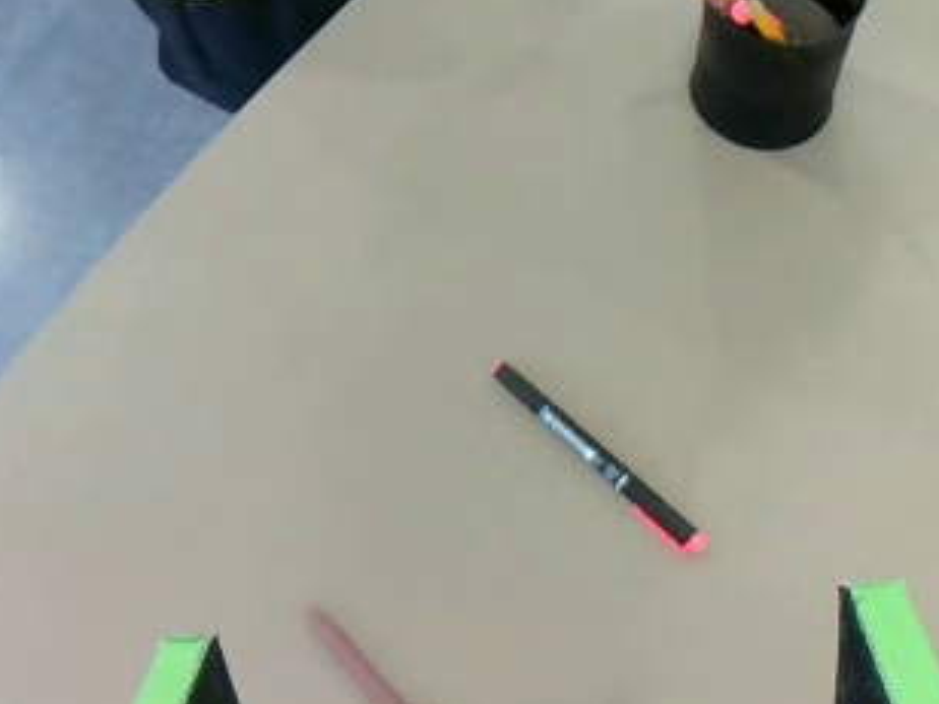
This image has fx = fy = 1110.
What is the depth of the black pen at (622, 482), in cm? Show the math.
Real size ≈ 13.6 cm
Edge pixels: (494, 371), (703, 553)
Apparent size = √((703 - 494)² + (553 - 371)²) = 277 px
Distance = focal length × real size / apparent size = 1110 × 13.6 / 277 = 54.5 cm
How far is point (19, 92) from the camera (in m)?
1.802
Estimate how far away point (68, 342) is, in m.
0.579
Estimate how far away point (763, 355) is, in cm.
55.3
